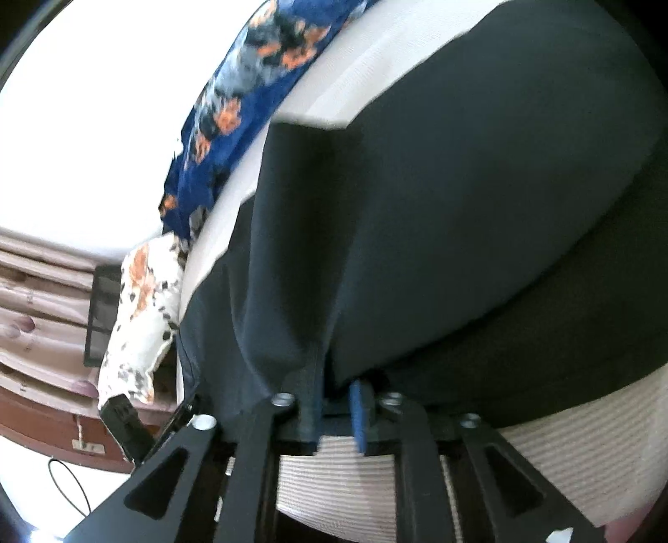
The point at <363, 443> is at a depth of 2.5 inches.
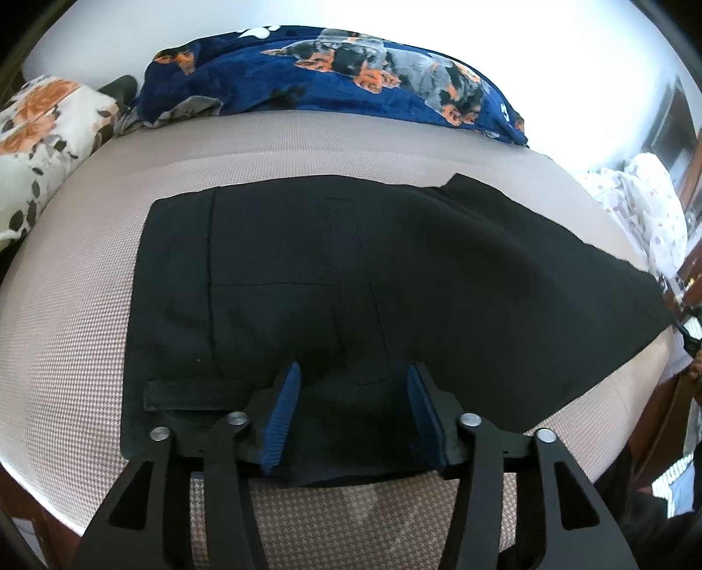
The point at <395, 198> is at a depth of 7.4 inches.
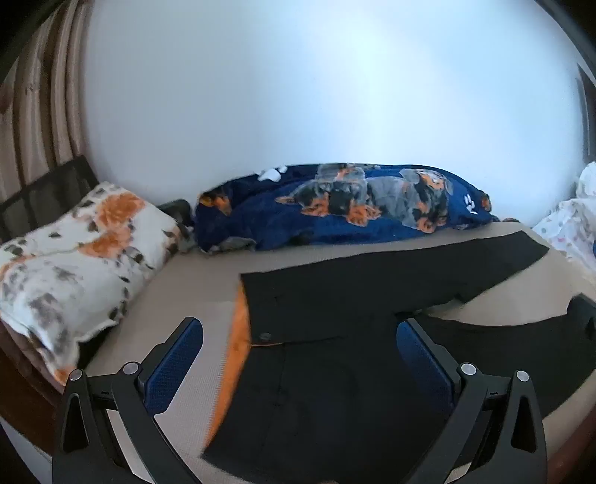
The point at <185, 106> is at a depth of 22.1 inches.
